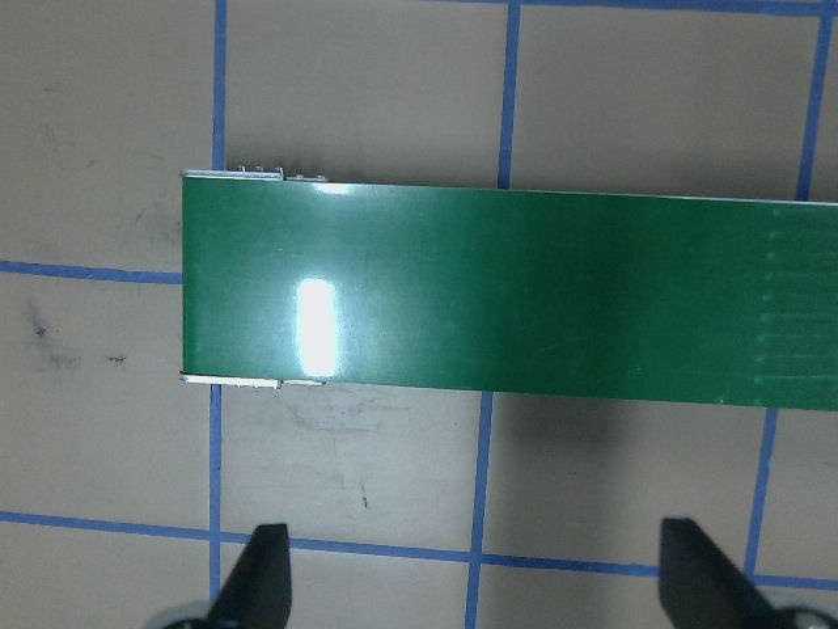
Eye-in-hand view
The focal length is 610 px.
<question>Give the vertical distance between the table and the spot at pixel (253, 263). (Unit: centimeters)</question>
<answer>7.5</answer>
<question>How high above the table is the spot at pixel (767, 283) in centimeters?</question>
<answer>7.6</answer>
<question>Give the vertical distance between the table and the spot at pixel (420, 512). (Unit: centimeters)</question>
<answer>0.0</answer>
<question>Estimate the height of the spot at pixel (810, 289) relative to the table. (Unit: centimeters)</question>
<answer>7.5</answer>
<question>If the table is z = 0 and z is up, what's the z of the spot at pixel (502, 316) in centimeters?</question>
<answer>7.6</answer>
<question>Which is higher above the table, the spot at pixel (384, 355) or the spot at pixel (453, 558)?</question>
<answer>spot at pixel (384, 355)</answer>
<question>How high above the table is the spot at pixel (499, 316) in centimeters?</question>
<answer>7.6</answer>
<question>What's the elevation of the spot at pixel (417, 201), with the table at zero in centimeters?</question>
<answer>7.5</answer>
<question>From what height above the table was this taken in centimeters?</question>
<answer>51.7</answer>
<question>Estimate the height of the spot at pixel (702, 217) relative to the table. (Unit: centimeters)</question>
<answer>7.7</answer>
